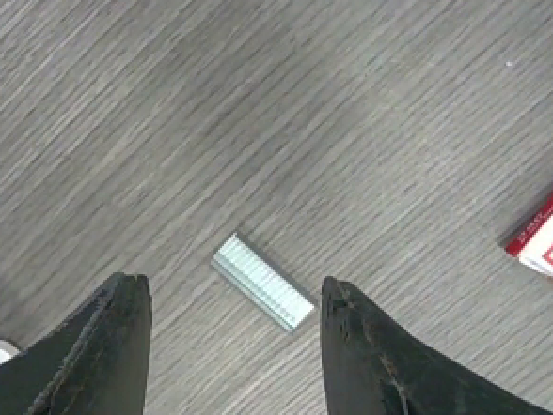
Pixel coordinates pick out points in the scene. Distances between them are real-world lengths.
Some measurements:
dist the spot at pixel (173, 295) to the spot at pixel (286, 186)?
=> 51 mm
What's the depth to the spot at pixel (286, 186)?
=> 233 mm
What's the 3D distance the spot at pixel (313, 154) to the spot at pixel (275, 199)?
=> 18 mm
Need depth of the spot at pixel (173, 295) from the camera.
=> 240 mm
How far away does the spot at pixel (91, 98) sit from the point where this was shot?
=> 228 mm
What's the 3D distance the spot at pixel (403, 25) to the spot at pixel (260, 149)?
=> 57 mm
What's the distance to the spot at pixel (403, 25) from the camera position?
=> 222 mm
